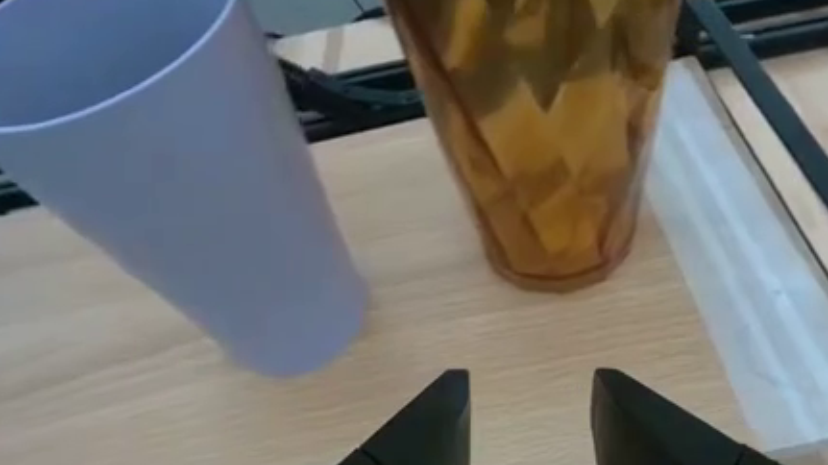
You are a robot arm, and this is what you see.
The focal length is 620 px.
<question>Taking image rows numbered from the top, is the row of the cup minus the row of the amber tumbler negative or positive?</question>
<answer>positive</answer>
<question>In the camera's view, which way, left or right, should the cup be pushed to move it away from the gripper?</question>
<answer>left</answer>
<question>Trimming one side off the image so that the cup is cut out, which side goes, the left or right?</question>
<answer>left</answer>
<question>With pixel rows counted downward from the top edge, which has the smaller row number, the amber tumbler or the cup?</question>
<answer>the amber tumbler</answer>
